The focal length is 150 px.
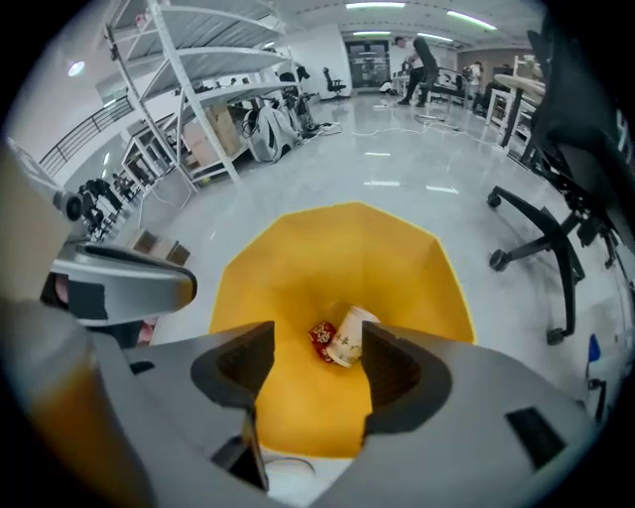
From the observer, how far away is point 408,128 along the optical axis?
104.6 centimetres

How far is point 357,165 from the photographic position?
2.512ft

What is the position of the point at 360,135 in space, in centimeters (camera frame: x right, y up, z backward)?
(38.9, 98.7, -105.7)

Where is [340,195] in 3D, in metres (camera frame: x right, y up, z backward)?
(0.114, 0.246, -0.636)

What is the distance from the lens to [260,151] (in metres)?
1.00

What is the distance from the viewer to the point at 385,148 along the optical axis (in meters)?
0.84

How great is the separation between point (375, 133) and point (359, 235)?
139.0 cm

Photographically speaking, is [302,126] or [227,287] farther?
[302,126]

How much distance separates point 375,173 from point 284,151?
31.92 inches

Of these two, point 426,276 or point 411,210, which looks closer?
point 426,276

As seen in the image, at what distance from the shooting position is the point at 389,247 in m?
0.17

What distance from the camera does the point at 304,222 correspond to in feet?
0.60

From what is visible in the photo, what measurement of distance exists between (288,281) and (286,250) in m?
0.06

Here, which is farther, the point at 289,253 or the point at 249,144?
the point at 249,144

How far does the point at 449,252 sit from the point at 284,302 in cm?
51.3

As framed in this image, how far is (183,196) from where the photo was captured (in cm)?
108.9

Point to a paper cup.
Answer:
(350, 335)

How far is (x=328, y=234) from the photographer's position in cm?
19.7

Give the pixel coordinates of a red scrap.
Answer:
(320, 339)
